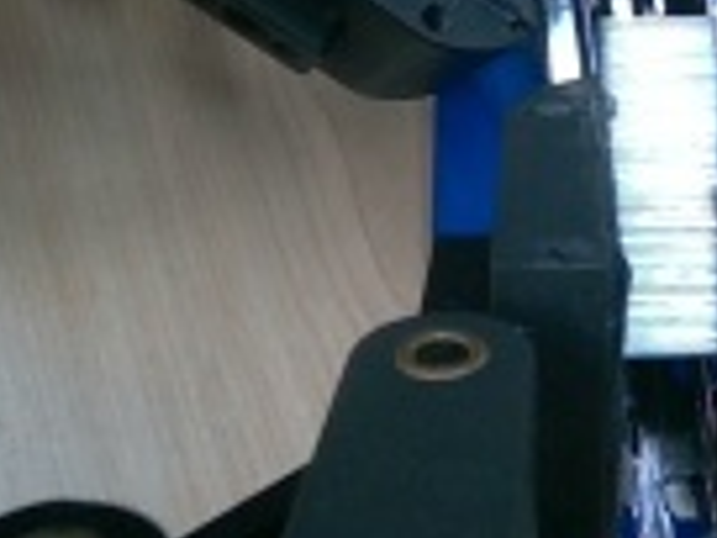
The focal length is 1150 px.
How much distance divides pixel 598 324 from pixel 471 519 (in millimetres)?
19

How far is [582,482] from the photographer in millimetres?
75

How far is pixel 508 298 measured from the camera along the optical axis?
73 mm

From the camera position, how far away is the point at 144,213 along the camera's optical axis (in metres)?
0.164

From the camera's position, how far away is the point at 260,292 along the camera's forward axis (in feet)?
0.512

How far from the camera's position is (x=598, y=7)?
0.122 m

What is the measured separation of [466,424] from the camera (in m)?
0.064

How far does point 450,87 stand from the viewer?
13.9 centimetres

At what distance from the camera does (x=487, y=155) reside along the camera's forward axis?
138 millimetres

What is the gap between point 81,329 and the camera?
160 millimetres

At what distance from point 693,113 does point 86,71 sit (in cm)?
10.6

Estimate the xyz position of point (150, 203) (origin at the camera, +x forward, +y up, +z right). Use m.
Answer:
(0.164, 0.009, -0.027)

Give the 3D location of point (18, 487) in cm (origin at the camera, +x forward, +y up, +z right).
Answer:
(15.4, -2.6, -4.0)

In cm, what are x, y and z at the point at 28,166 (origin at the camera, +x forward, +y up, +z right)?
(17.1, 1.5, -4.5)

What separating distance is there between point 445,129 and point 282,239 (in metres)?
0.028
